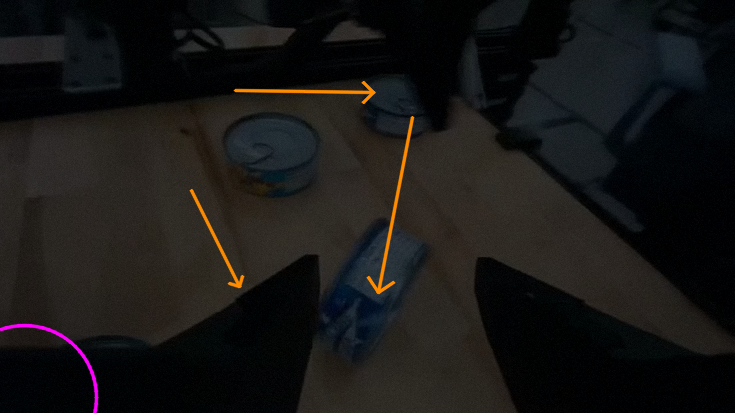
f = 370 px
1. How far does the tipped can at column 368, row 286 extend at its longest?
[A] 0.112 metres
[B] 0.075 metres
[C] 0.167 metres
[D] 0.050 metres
[B] 0.075 metres
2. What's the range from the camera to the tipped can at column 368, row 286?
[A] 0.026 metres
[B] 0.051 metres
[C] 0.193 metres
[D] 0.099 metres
[C] 0.193 metres
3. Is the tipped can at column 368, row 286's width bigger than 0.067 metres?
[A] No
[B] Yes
[A] No
